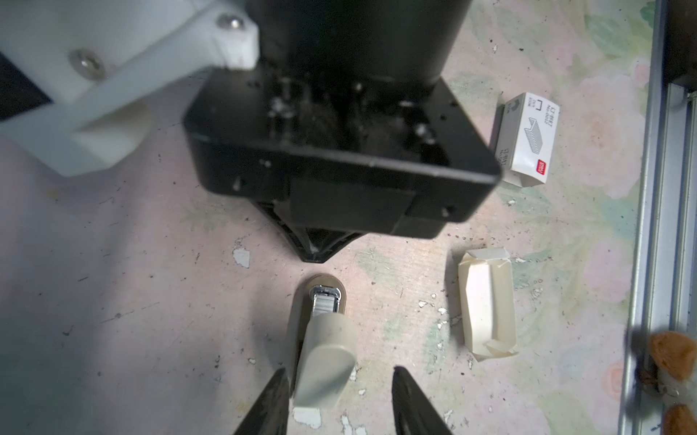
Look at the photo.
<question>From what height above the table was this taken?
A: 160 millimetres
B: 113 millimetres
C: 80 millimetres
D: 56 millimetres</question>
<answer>A: 160 millimetres</answer>
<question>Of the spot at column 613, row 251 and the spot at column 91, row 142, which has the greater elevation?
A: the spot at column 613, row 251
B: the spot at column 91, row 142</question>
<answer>B: the spot at column 91, row 142</answer>
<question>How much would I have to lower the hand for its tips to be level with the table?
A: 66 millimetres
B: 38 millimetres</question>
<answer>A: 66 millimetres</answer>
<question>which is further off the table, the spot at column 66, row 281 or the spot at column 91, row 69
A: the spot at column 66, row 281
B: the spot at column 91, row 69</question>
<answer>B: the spot at column 91, row 69</answer>
